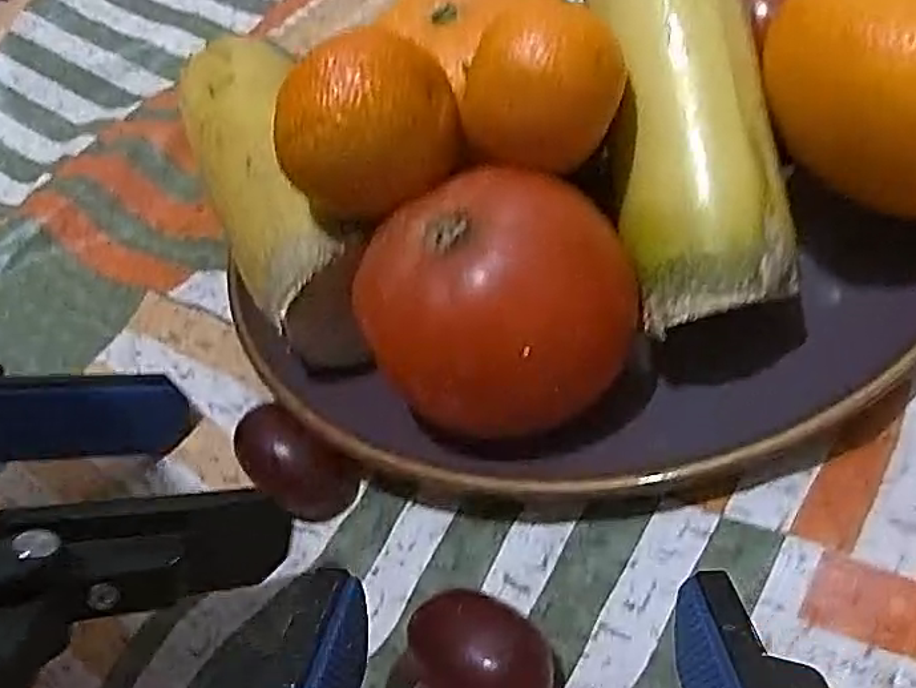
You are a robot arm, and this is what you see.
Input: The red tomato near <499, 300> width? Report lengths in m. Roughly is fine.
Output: around 0.05 m
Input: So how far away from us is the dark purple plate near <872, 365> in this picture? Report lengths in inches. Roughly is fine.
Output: around 5 in
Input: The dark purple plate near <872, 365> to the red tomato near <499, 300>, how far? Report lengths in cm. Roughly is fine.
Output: around 7 cm
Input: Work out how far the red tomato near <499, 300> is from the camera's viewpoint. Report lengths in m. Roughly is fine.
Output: around 0.13 m
